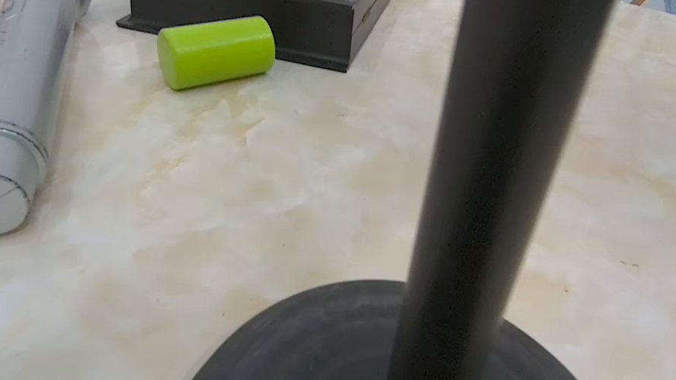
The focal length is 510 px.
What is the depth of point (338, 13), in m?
0.30
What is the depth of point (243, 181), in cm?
21.7
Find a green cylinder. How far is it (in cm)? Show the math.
Pixel: (212, 52)
Opposite edges: (159, 60), (273, 44)
Apparent size = √((273 - 159)² + (60 - 44)²) = 115 px
True size ≈ 6.0 cm
Distance = focal length · true size / apparent size = 510 · 6.0 / 115 = 26.6 cm
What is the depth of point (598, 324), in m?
0.17
